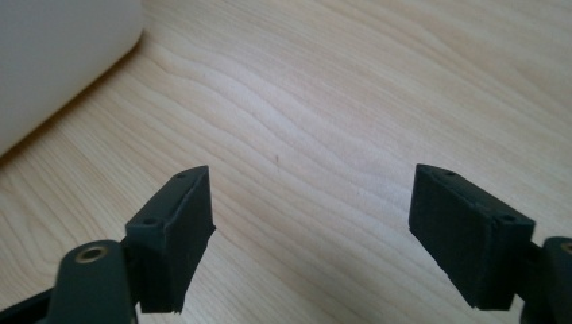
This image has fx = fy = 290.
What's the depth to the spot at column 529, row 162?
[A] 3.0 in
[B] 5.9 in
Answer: B
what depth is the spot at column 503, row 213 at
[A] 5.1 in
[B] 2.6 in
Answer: B
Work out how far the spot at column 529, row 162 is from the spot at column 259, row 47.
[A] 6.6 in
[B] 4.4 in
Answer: A
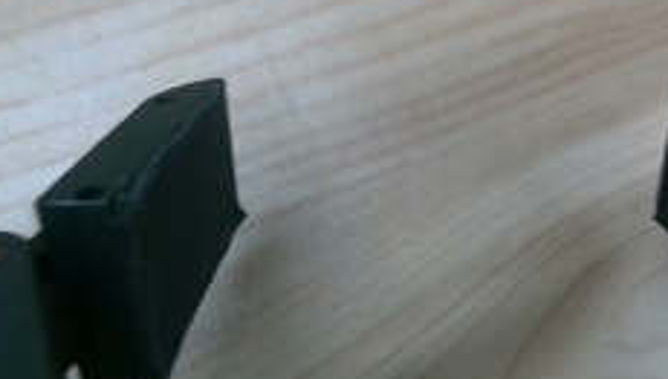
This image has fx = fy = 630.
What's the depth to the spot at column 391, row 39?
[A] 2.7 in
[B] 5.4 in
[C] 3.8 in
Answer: B
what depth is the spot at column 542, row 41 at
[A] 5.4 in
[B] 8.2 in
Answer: A
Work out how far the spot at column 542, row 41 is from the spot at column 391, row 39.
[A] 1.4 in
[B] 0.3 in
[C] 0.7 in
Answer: A
